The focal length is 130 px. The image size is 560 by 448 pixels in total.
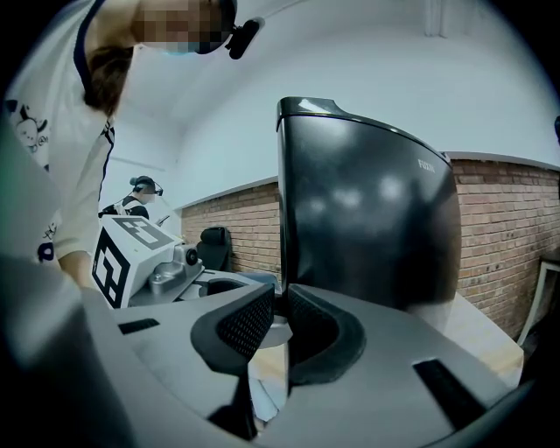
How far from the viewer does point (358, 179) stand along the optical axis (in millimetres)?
120

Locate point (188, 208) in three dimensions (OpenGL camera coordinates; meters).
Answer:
(-1.445, 0.164, -1.851)

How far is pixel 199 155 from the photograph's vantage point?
149.2cm

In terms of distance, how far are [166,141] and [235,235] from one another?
8.236 ft

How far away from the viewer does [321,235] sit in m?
0.119

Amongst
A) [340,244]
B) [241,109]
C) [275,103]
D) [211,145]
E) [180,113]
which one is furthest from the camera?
[180,113]

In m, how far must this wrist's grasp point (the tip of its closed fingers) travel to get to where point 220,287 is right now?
0.081

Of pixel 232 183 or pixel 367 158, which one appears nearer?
pixel 367 158

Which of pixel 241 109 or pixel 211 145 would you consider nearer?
pixel 241 109

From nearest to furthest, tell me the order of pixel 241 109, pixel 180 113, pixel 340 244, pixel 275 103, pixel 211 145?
pixel 340 244 → pixel 275 103 → pixel 241 109 → pixel 211 145 → pixel 180 113

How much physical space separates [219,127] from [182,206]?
3.983 ft

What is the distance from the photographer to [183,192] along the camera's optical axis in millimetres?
1707

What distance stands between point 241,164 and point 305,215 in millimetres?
1065

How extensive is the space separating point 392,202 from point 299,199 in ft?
0.345

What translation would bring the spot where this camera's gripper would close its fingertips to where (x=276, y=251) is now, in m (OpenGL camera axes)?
(-0.021, -0.192, -0.868)

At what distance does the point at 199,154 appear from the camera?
1500 mm

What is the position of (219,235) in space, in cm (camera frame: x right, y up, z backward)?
(-56.3, -15.6, -116.0)

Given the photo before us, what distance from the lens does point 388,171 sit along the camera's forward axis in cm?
12.0

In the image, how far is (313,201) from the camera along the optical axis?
12.0 cm

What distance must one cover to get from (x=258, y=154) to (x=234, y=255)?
92.5 centimetres

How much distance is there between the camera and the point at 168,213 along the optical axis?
6.214ft

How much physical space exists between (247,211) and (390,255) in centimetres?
112.4

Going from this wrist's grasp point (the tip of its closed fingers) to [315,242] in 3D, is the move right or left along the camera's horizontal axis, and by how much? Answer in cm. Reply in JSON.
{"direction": "right", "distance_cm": 4.0}

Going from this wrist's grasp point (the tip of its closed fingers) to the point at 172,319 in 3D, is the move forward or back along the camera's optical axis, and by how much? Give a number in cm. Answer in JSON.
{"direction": "back", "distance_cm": 6.3}

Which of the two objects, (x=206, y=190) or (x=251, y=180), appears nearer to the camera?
(x=251, y=180)

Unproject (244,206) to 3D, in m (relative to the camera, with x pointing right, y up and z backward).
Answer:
(-0.321, 0.110, -1.178)

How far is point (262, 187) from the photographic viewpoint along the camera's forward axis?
3.550ft
